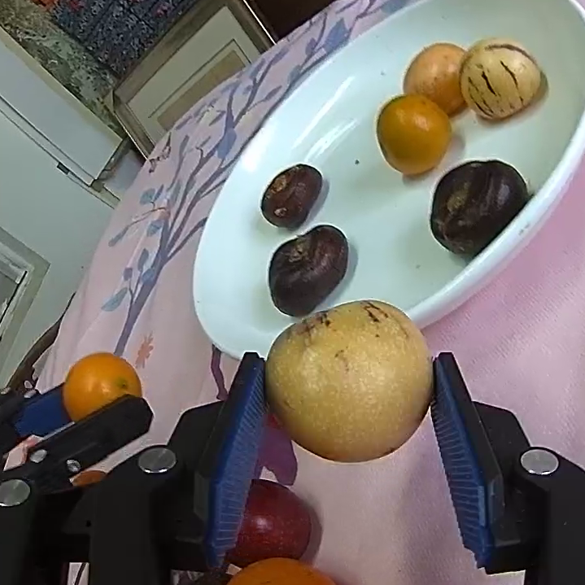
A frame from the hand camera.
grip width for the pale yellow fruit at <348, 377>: 1.5 inches
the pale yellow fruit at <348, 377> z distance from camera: 4.1 inches
